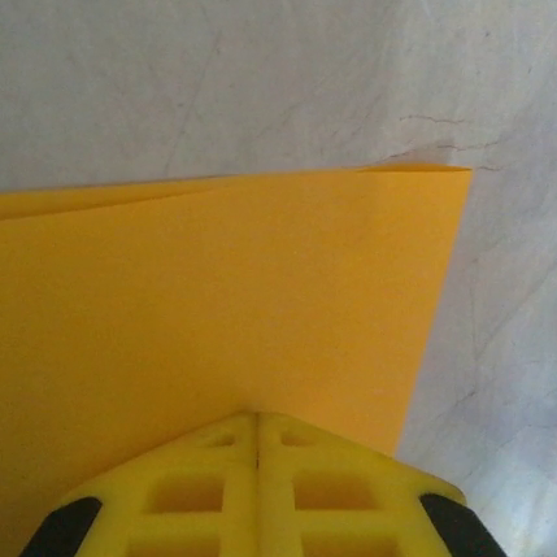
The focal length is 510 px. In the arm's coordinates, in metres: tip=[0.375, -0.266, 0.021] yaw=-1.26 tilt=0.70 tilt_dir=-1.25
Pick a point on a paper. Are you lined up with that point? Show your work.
Paper: at (39, 336)
Going straight down, the gripper lands at: (249, 434)
Gap right in the image ≈ -0.031 m
Gap up in the image ≈ 0.036 m
Image right, in the arm's axes = (cos(yaw), sin(yaw)) = (cos(-1.26), sin(-1.26)) = (0.306, -0.952)
Image up, in the arm's axes = (-sin(yaw), cos(yaw)) = (0.952, 0.306)
Move = gap right · image right + gap up · image up = -0.031 · (0.306, -0.952) + 0.036 · (0.952, 0.306) = (0.025, 0.041) m
New position = tip + move = (0.375, -0.266) + (0.025, 0.041) = (0.400, -0.225) m
Length of the move = √(0.025² + 0.041²) = 0.048 m
Lined up (within 0.02 m)? 0.048 ≥ 0.02, so no
